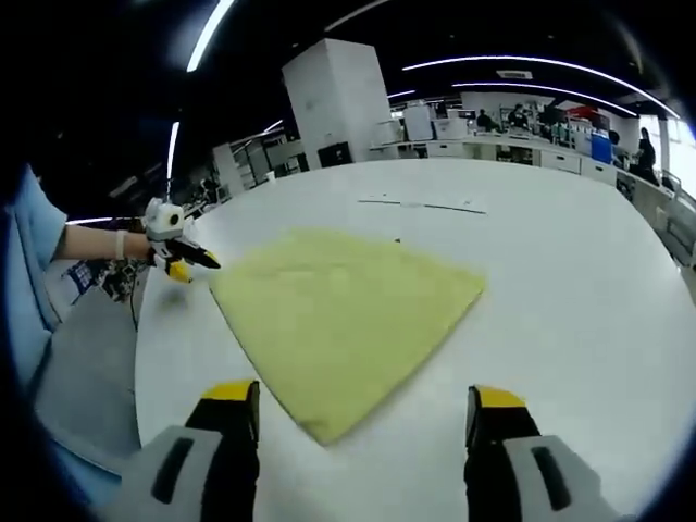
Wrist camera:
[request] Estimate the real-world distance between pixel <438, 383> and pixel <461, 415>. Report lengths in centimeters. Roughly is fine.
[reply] About 3cm.
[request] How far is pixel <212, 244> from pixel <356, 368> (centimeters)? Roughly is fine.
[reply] ~60cm
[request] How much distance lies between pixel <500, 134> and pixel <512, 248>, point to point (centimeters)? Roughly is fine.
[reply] I get 481cm.
